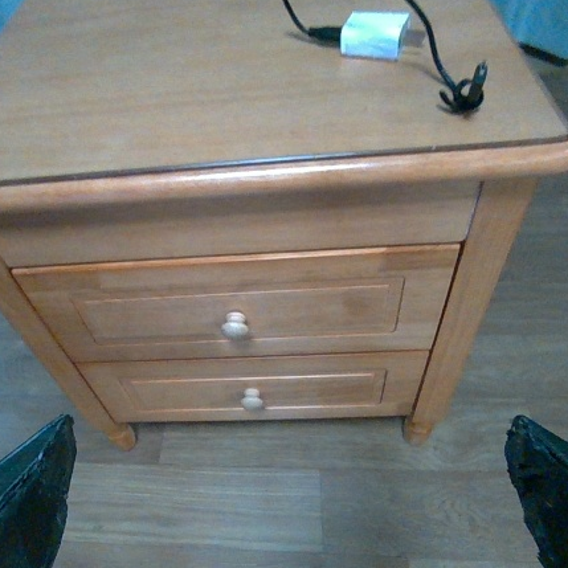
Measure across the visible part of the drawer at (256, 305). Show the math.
Actual size ≈ 36.5 cm
Opposite edges: (42, 316), (445, 296)
Size in the image = √((445 - 42)² + (316 - 296)²) = 403 px
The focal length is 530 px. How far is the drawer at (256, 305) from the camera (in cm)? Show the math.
Distance = focal length × actual size / size in the image = 530 × 36.5 / 403 = 48.0 cm
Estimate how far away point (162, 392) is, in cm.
61.0
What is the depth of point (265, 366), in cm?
55.3
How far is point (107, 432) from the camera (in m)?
0.713
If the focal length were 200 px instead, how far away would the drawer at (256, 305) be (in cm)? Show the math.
Distance = focal length × actual size / size in the image = 200 × 36.5 / 403 = 18.1 cm
